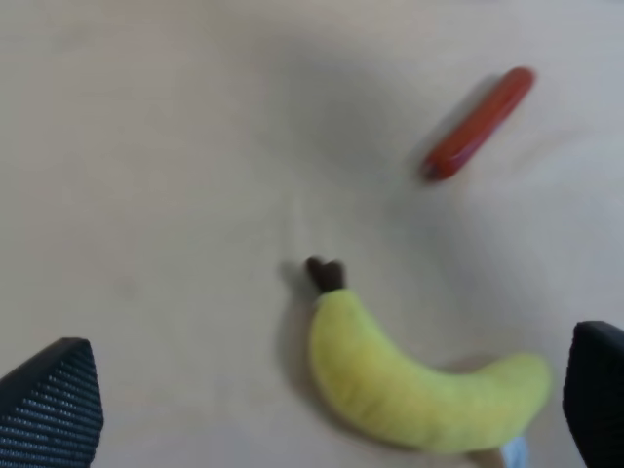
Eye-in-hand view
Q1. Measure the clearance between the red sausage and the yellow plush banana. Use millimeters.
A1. 139

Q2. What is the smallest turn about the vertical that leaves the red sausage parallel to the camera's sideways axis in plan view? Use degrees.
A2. 51

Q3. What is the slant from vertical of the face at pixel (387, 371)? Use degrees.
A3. 85

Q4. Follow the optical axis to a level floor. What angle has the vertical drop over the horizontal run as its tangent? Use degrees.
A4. 56

